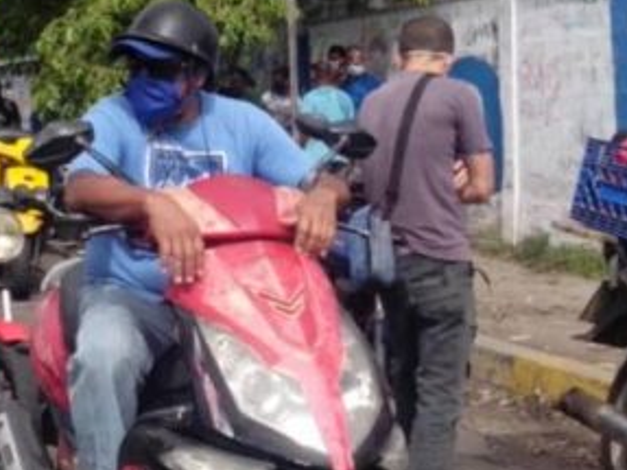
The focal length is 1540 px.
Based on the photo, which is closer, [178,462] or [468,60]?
[178,462]

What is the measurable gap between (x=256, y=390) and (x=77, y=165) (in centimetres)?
102

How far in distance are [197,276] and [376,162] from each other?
6.27 ft

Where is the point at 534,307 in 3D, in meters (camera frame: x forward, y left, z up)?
(9.56, -1.35, -0.44)

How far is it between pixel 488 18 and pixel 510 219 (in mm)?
1636

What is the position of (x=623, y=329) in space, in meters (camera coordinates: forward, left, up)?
(5.35, -1.05, -0.32)

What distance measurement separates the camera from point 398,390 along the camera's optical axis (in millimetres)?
5338

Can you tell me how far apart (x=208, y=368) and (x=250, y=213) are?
420 millimetres

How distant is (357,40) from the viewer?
1449 cm

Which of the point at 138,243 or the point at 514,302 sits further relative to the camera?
the point at 514,302

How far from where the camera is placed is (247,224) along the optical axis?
11.8 ft

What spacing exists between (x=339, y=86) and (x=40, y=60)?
2.84 m

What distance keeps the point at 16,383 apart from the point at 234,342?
6.18 ft

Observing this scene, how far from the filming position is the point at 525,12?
39.1 feet

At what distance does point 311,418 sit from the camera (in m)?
3.29

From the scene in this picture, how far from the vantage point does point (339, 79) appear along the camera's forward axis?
42.7 ft

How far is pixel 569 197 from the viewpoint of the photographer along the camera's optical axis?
11411 mm

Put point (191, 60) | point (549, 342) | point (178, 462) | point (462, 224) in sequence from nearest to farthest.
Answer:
point (178, 462) < point (191, 60) < point (462, 224) < point (549, 342)

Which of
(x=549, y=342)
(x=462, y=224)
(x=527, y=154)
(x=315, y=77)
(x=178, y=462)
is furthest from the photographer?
(x=315, y=77)

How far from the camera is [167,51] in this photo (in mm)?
4023

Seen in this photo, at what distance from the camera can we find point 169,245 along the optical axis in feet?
11.3

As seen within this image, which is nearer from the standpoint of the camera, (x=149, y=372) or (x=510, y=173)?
(x=149, y=372)

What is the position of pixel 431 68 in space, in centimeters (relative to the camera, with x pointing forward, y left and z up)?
(538, -41, 57)
